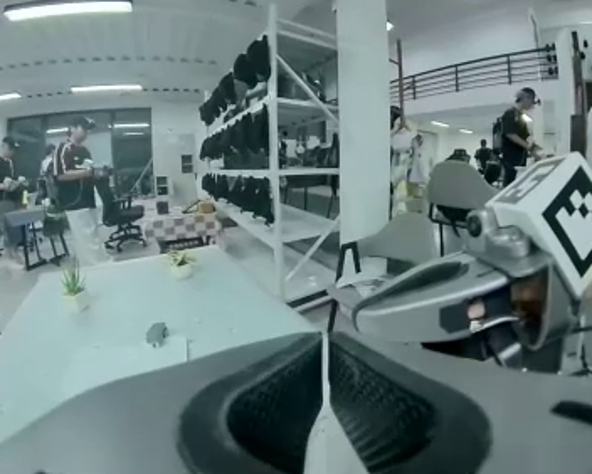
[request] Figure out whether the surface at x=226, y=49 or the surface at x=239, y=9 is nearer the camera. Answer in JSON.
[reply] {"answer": "surface at x=239, y=9"}
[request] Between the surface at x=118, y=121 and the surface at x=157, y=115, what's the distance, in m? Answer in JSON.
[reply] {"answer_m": 0.86}
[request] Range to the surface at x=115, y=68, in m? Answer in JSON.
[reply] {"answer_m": 3.33}
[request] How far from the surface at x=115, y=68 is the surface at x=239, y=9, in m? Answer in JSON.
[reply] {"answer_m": 2.79}
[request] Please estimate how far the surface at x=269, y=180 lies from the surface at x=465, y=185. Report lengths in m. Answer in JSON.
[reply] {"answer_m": 1.14}
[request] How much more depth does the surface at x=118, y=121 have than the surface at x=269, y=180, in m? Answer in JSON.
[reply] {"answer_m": 2.99}
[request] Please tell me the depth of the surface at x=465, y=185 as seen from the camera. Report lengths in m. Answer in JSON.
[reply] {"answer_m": 1.24}
